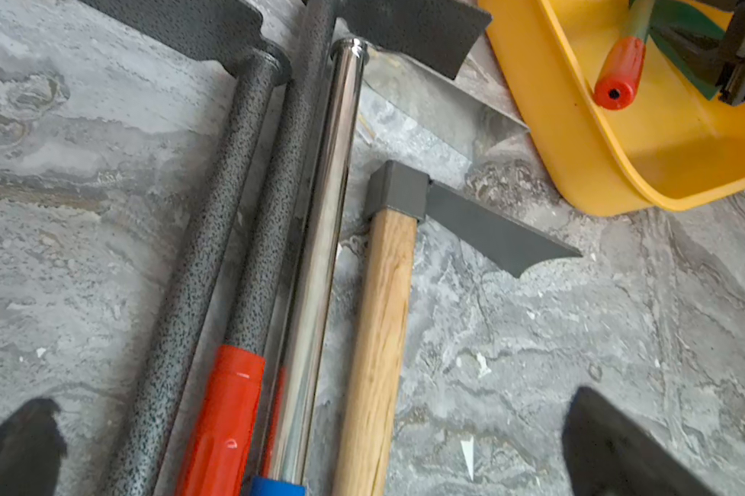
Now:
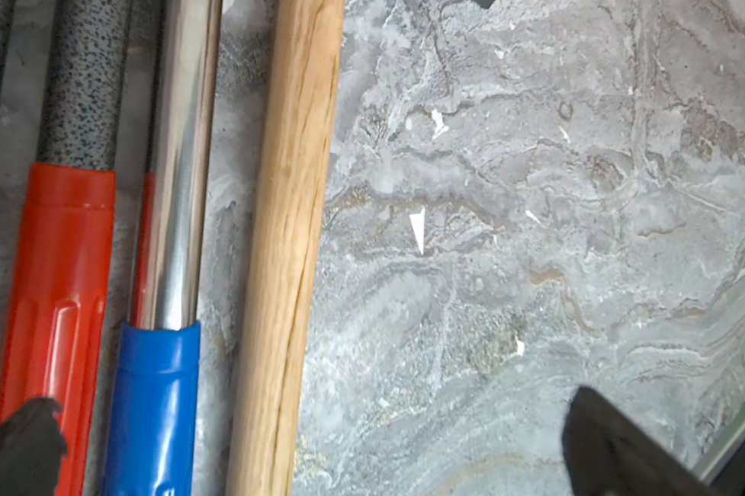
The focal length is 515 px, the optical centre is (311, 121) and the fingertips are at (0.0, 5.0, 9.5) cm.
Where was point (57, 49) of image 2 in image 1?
[244, 275]
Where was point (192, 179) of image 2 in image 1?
[309, 373]
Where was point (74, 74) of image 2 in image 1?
[253, 291]
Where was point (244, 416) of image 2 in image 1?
out of view
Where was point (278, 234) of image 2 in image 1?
[362, 426]
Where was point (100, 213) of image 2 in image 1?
[254, 384]
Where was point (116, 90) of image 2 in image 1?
[271, 305]
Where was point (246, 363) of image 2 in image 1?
out of view
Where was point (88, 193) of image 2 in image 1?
[250, 368]
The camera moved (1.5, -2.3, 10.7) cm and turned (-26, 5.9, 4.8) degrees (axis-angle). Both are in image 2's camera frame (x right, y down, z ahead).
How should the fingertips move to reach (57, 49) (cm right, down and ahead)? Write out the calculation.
In image 1: (244, 275)
Lens distortion: small
Without the rotation = (244, 275) rotated by (26, -5.9, -4.8) degrees = (195, 44)
Parallax in x = 195 − 57 = 138 px
Pixels from centre = 195 − 311 = -116 px
Depth = (focal length × move right − pixels from centre × move ahead) / parallax = (515 × 1.5 − (-116) × 10.7) / 138 = (772.5 − (-1241.2)) / 138 = 2013.7 / 138 = 14.6 cm
Right of the camera = (x − centre x) × depth / focal length = (57 − 311) × 14.6 / 515 = -7.2 cm
Down from the camera = (y − centre y) × depth / focal length = (49 − 121) × 14.6 / 515 = -2.0 cm
Offset = (right, down, depth) − fingertips = (-7.2, -2.0, 14.6) − (0.0, 5.0, 9.5) = (-7.2, -7.0, 5.1) cm
Would the fingertips close on that exact spot? no
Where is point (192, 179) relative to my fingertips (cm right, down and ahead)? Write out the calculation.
In image 1: (309, 373)
Lens distortion: small
Without the rotation = (309, 373) rotated by (26, -5.9, -4.8) degrees = (268, 124)
Parallax in x = 268 − 192 = 76 px
Pixels from centre = 268 − 311 = -43 px
Depth = (focal length × move right − pixels from centre × move ahead) / parallax = (515 × 1.5 − (-43) × 10.7) / 76 = (772.5 − (-460.1)) / 76 = 1232.6 / 76 = 16.2 cm
Right of the camera = (x − centre x) × depth / focal length = (192 − 311) × 16.2 / 515 = -3.7 cm
Down from the camera = (y − centre y) × depth / focal length = (179 − 121) × 16.2 / 515 = 1.8 cm
Offset = (right, down, depth) − fingertips = (-3.7, 1.8, 16.2) − (0.0, 5.0, 9.5) = (-3.7, -3.2, 6.7) cm
Would the fingertips close on that exact spot? no
